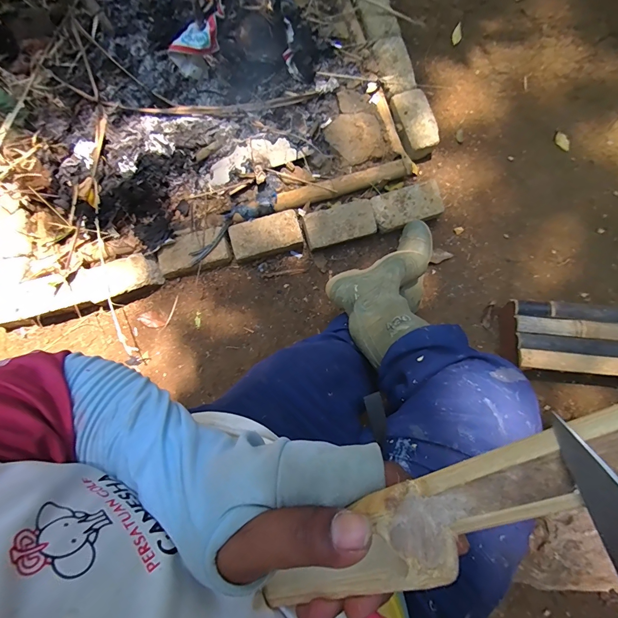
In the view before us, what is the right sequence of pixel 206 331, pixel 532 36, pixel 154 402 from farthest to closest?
pixel 532 36, pixel 206 331, pixel 154 402

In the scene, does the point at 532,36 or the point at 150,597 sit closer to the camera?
the point at 150,597

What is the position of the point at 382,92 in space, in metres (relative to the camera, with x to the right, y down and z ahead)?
(0.247, -0.732, 1.126)

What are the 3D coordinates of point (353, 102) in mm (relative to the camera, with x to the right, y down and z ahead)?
(147, -691, 1117)

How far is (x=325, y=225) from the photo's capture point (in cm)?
100.9

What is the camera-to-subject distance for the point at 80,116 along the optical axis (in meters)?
1.261

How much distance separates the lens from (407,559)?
0.139m

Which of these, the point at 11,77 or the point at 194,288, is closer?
the point at 194,288

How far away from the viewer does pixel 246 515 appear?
5.97 inches

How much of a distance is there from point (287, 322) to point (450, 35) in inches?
50.23

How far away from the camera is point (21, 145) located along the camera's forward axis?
121.0 cm

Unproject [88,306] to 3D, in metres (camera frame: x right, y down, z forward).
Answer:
(-0.688, -0.008, 1.041)

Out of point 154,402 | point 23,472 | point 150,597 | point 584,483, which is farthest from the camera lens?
point 154,402

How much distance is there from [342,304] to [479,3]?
1.430 metres

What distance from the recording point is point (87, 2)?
1.312 m

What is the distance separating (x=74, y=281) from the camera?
1.027m

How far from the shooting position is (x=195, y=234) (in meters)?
1.038

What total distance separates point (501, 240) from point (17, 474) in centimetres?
121.1

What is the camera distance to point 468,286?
1.021 m

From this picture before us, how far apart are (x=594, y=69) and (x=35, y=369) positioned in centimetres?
184.9

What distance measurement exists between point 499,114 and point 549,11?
19.36 inches

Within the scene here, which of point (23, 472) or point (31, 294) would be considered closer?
point (23, 472)

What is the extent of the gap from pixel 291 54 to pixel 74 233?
37.22 inches
